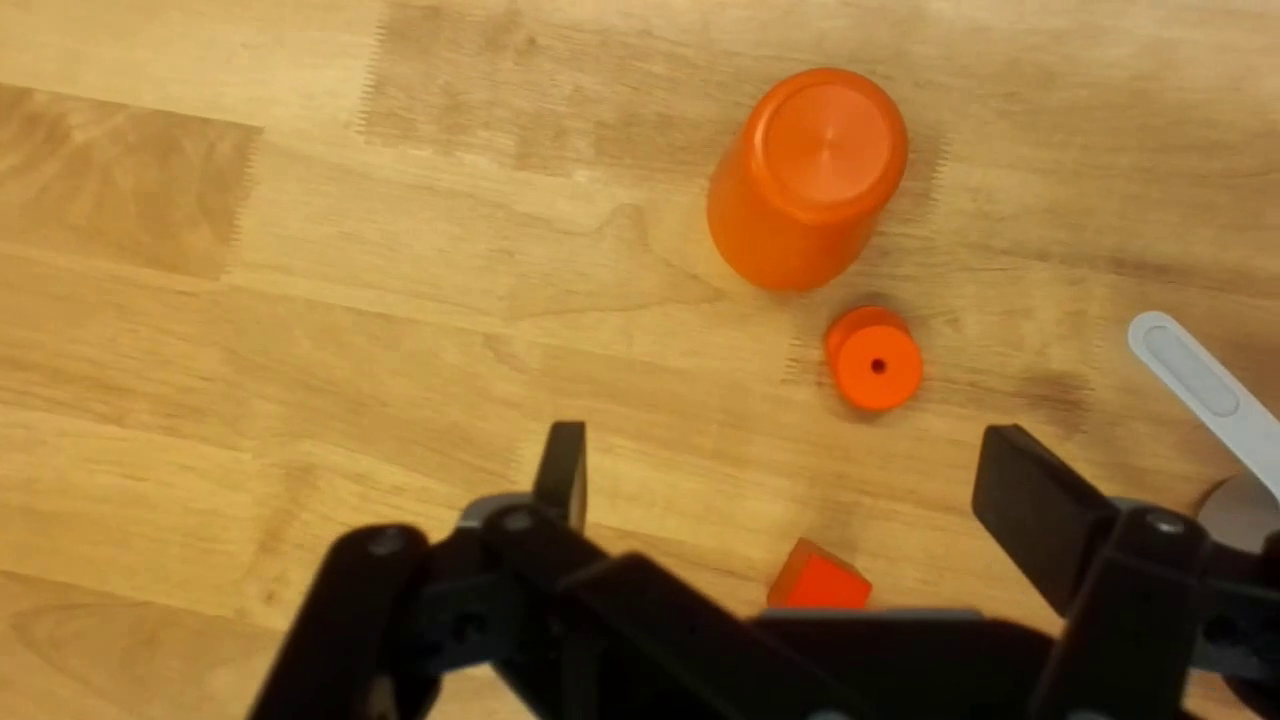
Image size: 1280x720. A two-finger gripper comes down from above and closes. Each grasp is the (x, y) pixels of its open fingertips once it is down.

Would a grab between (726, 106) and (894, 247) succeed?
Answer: Yes

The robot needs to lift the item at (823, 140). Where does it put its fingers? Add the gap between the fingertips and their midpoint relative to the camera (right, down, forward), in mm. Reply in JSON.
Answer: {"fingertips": [[713, 131], [898, 233]], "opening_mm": 81, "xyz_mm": [62, -70, 282]}

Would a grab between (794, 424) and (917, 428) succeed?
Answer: No

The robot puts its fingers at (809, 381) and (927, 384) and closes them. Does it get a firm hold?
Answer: Yes

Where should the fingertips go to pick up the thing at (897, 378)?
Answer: [[796, 371], [940, 352]]

